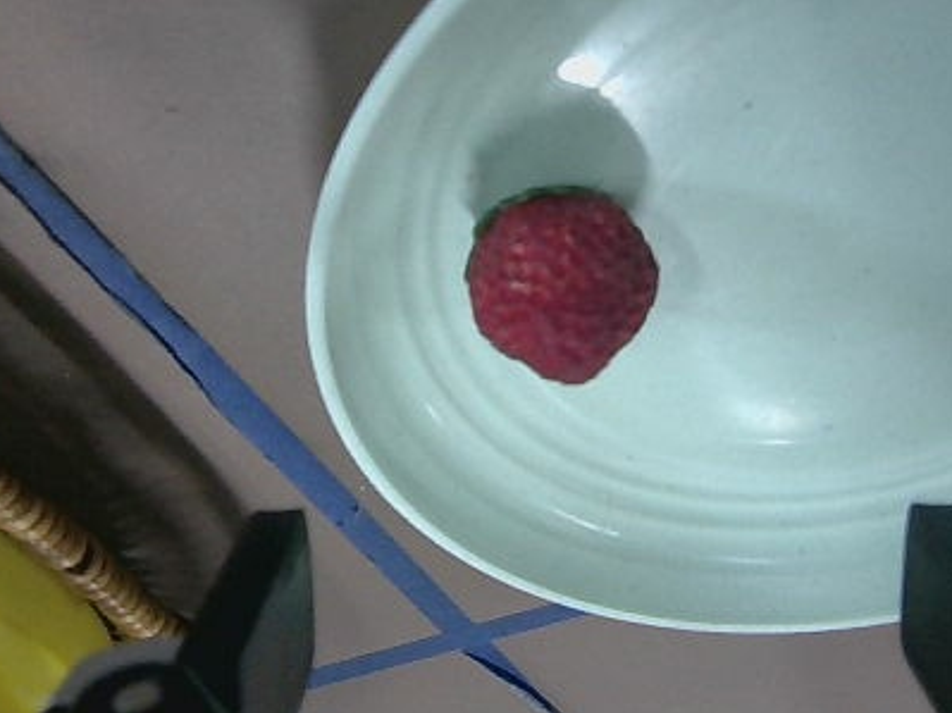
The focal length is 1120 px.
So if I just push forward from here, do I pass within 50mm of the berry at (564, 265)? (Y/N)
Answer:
Y
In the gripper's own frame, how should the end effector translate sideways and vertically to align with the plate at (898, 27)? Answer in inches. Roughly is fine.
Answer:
Go 2in right and 3in up.
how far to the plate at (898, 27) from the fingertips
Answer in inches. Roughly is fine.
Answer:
Distance is 4in.
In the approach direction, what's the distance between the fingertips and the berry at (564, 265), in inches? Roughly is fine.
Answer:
About 1in, forward only.
